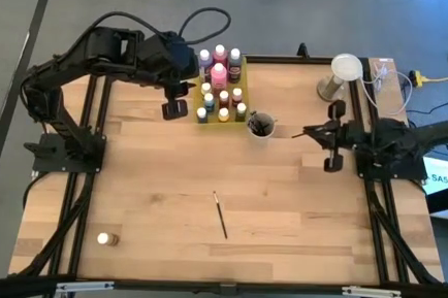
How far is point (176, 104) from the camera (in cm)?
65.5
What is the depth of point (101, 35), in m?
0.530
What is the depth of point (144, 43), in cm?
54.3
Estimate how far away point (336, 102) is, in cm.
87.5
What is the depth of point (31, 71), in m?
0.618
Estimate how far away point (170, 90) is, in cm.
67.1
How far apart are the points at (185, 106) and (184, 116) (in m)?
0.019
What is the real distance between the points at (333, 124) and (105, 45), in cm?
58.0
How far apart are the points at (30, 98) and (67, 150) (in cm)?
29.7
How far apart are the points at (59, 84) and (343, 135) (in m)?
0.657
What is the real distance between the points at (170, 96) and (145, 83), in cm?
7.4
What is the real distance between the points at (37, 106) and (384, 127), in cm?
75.9
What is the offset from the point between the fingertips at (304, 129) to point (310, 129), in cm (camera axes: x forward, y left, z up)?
0.0, -1.6, 0.0
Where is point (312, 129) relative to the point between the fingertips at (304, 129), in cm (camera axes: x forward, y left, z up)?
0.0, -2.1, 0.0
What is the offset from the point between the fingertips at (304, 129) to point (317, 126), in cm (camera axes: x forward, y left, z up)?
-0.4, -3.4, 0.8
